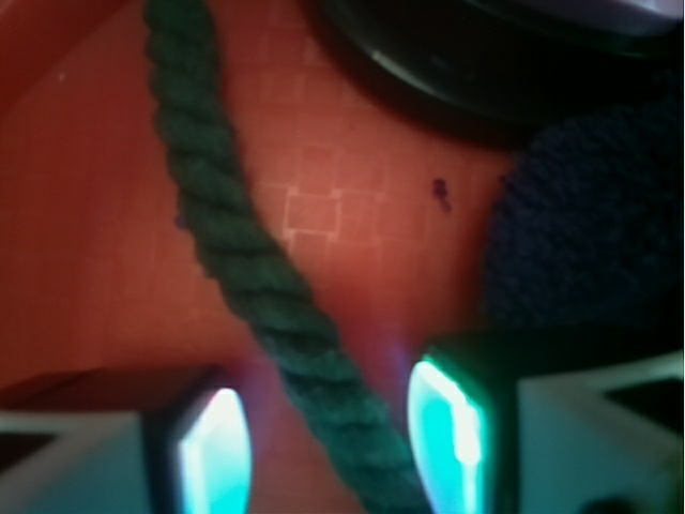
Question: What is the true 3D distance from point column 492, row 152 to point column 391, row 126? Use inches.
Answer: approx. 0.8 inches

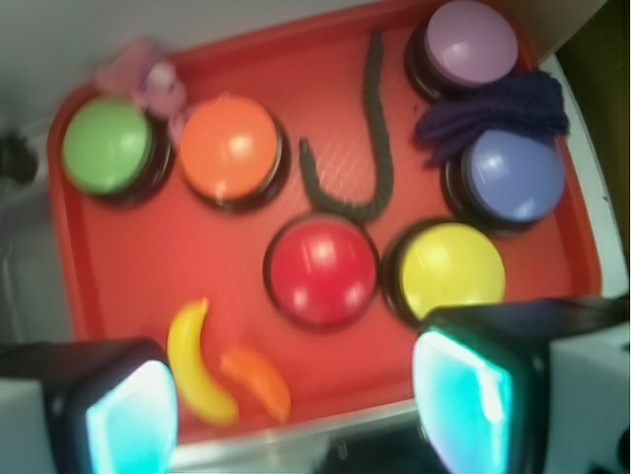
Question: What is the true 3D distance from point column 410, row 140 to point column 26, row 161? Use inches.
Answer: approx. 12.8 inches

